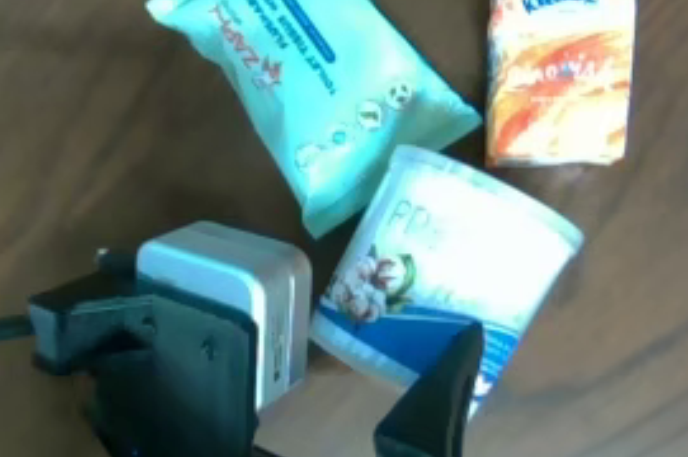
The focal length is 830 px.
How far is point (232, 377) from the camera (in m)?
0.216
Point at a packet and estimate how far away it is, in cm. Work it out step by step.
Pixel: (564, 16)
Edge pixels: (491, 68), (630, 68)
Size in pixels = 630 - 491 = 139 px
Physical size ≈ 5.2 cm
Distance = focal length * physical size / size in pixels = 830 * 5.2 / 139 = 31.1 cm
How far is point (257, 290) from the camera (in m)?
0.207
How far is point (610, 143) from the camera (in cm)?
32.2
